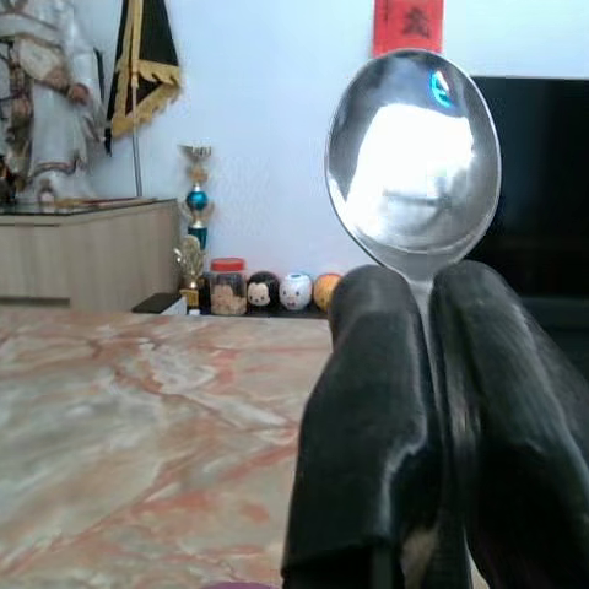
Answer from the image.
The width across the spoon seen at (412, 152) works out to 4.4 centimetres.
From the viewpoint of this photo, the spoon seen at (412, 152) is 11.3 centimetres away.
